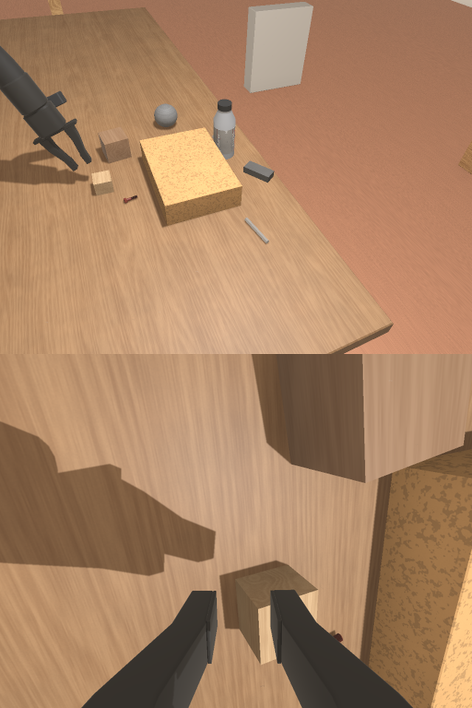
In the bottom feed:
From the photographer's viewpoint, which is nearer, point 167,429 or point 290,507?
point 167,429

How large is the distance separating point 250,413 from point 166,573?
0.09 metres

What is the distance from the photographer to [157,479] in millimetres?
127

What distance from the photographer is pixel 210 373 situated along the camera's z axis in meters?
0.12

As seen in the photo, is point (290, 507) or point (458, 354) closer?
point (458, 354)

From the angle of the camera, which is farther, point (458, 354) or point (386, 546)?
point (386, 546)

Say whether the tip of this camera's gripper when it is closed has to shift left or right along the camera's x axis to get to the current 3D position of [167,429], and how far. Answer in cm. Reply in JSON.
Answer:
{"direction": "left", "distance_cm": 3.2}

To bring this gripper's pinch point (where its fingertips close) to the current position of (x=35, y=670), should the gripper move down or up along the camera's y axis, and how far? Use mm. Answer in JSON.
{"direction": "down", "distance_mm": 35}

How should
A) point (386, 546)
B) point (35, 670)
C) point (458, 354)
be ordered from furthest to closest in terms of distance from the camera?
point (386, 546)
point (35, 670)
point (458, 354)

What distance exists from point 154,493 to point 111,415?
1.39 inches

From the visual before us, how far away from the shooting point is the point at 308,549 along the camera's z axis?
17.4cm

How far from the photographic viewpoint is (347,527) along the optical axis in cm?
18.0

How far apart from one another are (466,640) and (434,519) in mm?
80

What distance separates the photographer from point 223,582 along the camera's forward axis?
159 millimetres

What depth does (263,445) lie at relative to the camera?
0.14m

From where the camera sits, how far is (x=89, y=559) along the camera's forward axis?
12.8cm

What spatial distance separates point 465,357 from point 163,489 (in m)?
0.12

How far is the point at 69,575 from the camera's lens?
12.7 centimetres

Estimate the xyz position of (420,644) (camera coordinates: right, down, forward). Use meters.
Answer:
(0.119, 0.074, 0.186)

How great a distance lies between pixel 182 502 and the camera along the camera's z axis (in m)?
0.14

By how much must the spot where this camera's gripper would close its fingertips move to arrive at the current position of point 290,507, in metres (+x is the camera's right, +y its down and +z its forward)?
(0.027, -0.043, 0.045)

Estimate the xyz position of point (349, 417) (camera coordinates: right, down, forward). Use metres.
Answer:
(0.040, -0.040, 0.101)

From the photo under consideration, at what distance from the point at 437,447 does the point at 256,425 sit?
7.5 centimetres

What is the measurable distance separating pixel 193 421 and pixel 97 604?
9.5 centimetres

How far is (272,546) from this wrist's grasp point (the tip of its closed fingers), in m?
0.06

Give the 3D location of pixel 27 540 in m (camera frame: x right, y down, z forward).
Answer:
(-0.084, 0.004, 0.116)

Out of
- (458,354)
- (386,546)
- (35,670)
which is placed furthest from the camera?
(386,546)
